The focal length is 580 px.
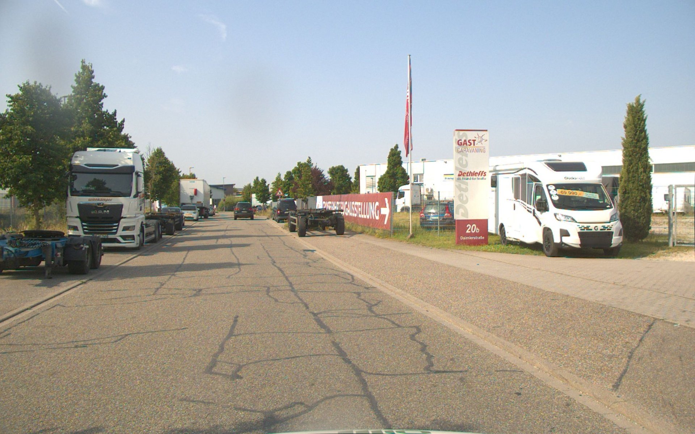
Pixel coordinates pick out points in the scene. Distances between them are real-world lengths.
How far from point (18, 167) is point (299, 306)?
48.6 ft

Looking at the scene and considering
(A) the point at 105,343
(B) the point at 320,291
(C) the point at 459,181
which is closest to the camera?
(A) the point at 105,343

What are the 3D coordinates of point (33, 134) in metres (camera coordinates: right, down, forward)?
(-11.02, -2.59, 20.15)

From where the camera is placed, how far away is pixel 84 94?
28030 millimetres

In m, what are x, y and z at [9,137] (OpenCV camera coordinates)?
(-11.92, -2.52, 20.30)

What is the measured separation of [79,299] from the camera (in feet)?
36.3

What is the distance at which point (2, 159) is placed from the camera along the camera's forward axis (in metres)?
19.6

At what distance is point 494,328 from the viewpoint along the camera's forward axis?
24.7 ft

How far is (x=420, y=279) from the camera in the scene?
12684 millimetres

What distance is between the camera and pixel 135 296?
36.3 ft

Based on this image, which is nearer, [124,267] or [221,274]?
[221,274]

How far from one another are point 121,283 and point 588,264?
10.9 meters

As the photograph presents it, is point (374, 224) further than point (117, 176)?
Yes

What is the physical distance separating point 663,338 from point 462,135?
48.4 ft

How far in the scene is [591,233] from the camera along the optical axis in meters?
16.3

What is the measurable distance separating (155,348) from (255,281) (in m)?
6.16

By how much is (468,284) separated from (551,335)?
454 centimetres

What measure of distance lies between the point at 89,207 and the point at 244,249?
5.81 m

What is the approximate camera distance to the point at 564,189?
17.2 m

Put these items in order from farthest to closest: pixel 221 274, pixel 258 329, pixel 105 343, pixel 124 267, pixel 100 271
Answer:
pixel 124 267, pixel 100 271, pixel 221 274, pixel 258 329, pixel 105 343

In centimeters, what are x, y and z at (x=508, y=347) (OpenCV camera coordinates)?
(176, 145, 664)

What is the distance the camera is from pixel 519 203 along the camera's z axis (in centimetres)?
1915

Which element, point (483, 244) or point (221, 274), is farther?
point (483, 244)
